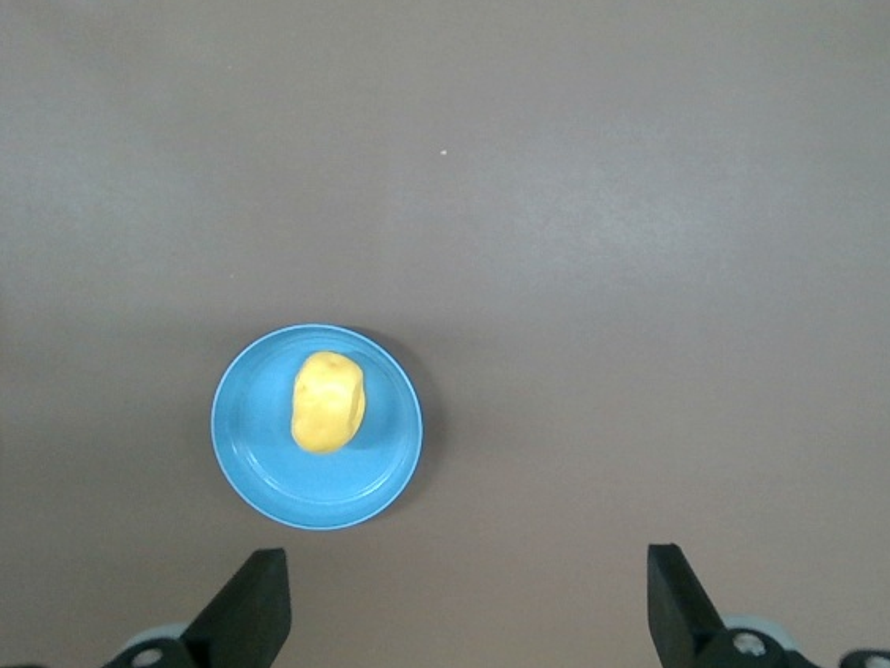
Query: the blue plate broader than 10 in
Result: nope
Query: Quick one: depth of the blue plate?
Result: It's roughly 23.4 in from the lens.
